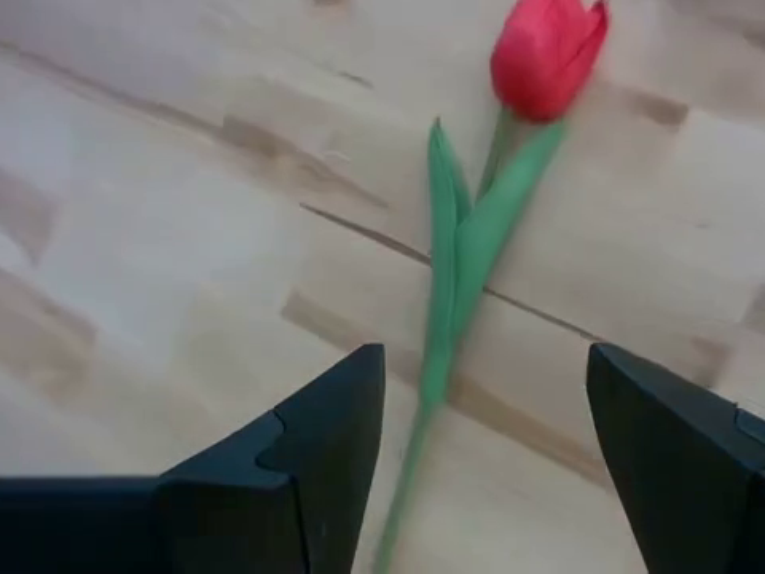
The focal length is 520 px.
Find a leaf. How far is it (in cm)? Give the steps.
Position in the image: (486, 228)
Edge pixels: (471, 212), (510, 232)
Size in the image = √((510 − 471)² + (232 − 212)²) = 44 px
Physical size ≈ 1.6 cm
Distance = focal length × physical size / size in the image = 520 × 1.6 / 44 = 18.9 cm
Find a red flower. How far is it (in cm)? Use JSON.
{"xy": [553, 32], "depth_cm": 16.7}
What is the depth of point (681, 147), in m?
0.179
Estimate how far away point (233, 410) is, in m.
0.215
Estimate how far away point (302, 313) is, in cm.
21.1
